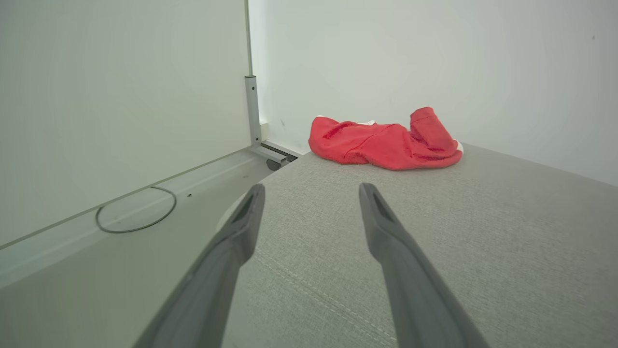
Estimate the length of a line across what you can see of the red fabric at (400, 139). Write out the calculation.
Physical size ≈ 23.5 cm
Edge pixels: (310, 147), (450, 135)
Size in the image = √((450 − 310)² + (147 − 135)²) = 141 px
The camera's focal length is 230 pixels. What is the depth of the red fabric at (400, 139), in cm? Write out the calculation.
Depth = focal length × physical size / size in the image = 230 × 23.5 / 141 = 38.3 cm
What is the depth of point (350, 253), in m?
0.25
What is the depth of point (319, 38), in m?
0.78
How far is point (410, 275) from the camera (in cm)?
6.7
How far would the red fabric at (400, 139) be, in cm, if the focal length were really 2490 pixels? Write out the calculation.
Depth = focal length × physical size / size in the image = 2490 × 23.5 / 141 = 415.0 cm
